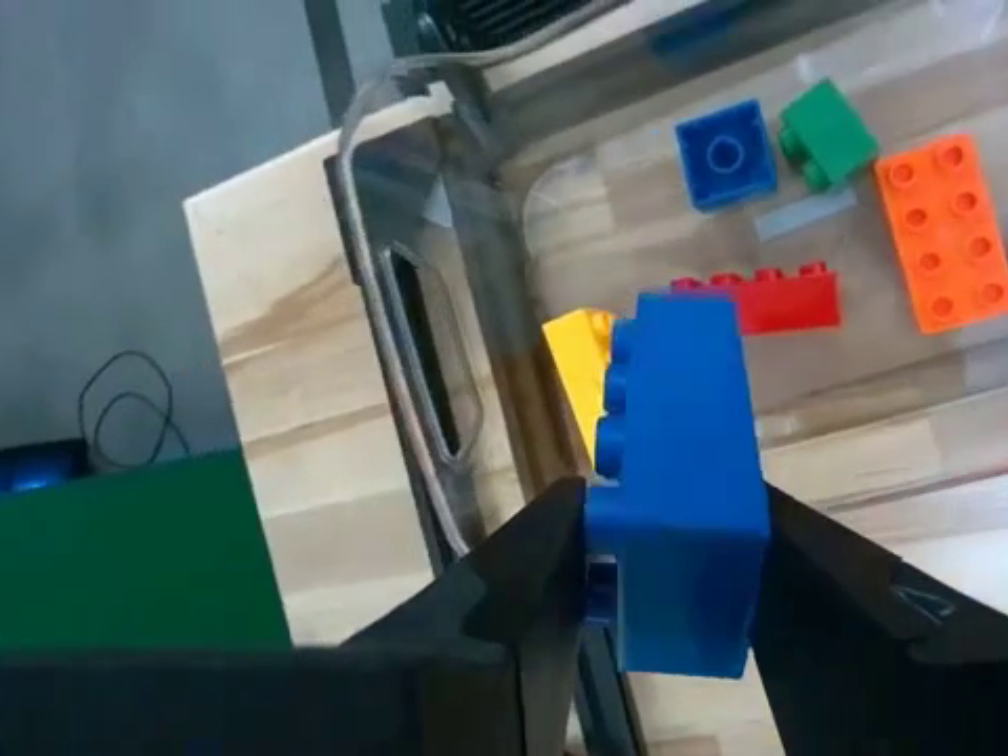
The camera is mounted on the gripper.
**Question:** For a two-finger grasp, how wide is the small blue block near (725, 137), in cm? Answer in a sentence.
**Answer:** In reality, the small blue block near (725, 137) is 3.3 cm wide.

**Question:** Distance, the green brick near (828, 145) to the small blue block near (725, 137), in cm? Answer in a sentence.
**Answer:** The small blue block near (725, 137) lies at a distance from the green brick near (828, 145) of about 3.8 cm.

